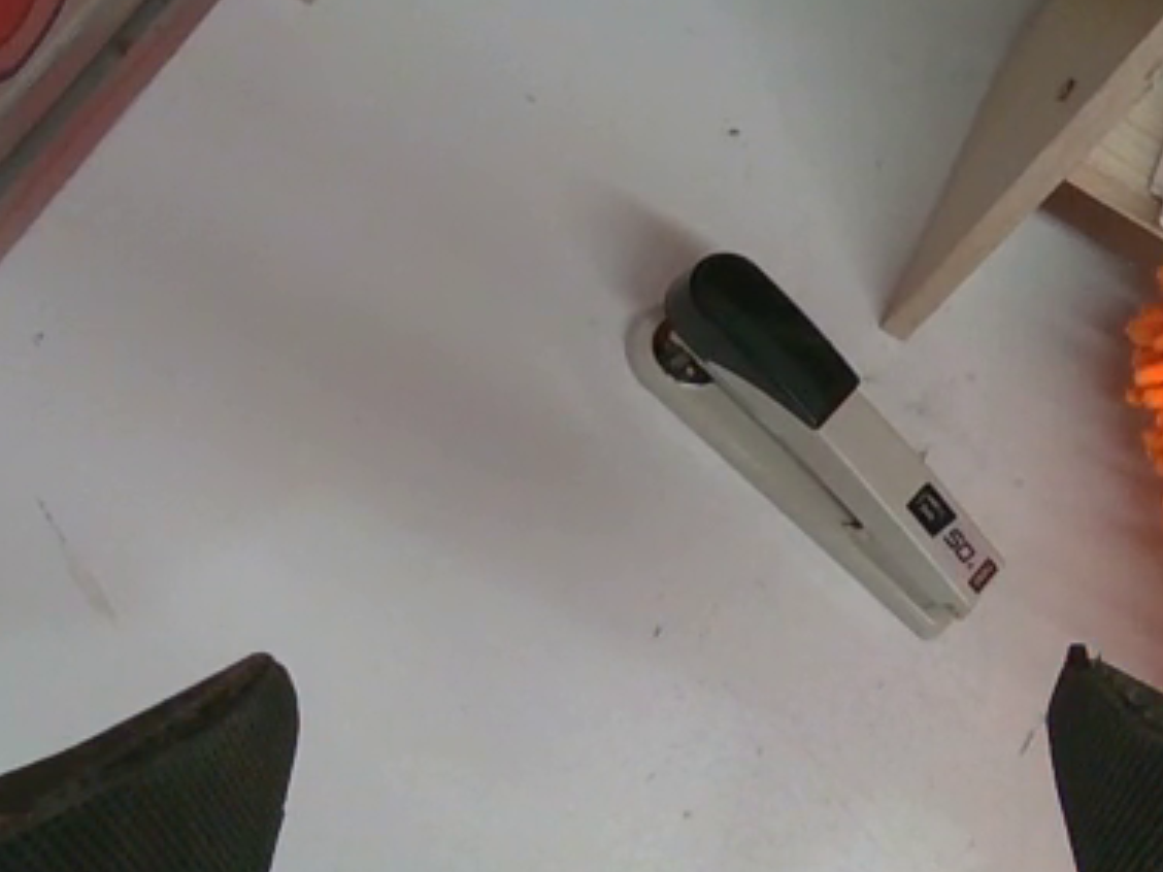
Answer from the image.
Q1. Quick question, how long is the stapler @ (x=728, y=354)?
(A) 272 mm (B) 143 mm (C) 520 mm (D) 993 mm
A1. B

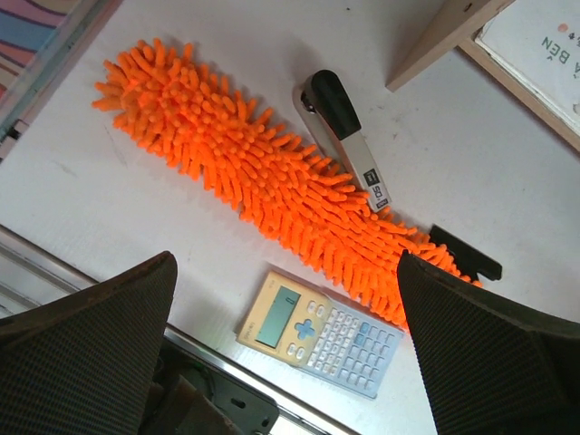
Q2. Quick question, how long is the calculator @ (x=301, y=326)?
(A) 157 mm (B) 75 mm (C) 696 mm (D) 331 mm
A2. A

